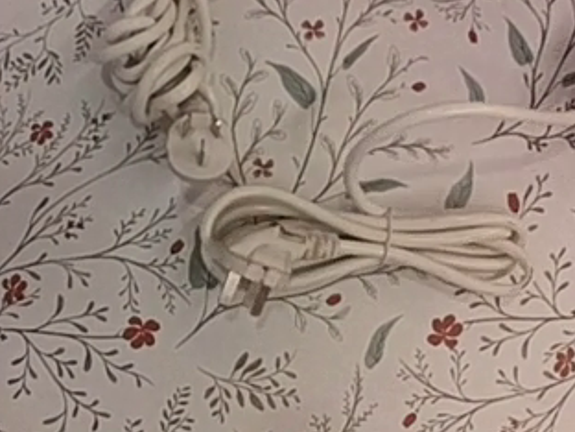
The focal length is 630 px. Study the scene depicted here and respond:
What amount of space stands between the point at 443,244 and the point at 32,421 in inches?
9.67

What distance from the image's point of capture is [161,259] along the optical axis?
330 mm

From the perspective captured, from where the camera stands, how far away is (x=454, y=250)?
34.0 cm

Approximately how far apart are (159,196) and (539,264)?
0.217 meters

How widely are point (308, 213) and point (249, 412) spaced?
109 millimetres

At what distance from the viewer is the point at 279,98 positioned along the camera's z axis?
0.346m

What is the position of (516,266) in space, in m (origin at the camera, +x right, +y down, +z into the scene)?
(0.130, 0.029, 0.340)

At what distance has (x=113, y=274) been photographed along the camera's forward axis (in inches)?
12.91

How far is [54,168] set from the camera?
1.097 ft

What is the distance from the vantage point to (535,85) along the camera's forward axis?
0.356 meters

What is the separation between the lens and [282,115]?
34.5 cm

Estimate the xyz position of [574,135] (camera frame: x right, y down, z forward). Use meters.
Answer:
(0.174, -0.047, 0.353)

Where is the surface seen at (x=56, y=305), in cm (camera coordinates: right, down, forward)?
(-12.5, 4.9, 32.4)

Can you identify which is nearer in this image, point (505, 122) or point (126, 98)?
point (126, 98)

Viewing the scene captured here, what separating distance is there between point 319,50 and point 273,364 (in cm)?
17.6

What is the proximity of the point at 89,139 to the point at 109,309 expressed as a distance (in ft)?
0.313

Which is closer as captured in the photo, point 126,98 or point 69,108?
point 126,98

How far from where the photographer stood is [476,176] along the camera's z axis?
0.346m

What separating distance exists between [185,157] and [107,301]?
93 millimetres

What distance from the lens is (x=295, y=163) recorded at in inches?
13.44

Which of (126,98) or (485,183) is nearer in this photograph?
(126,98)
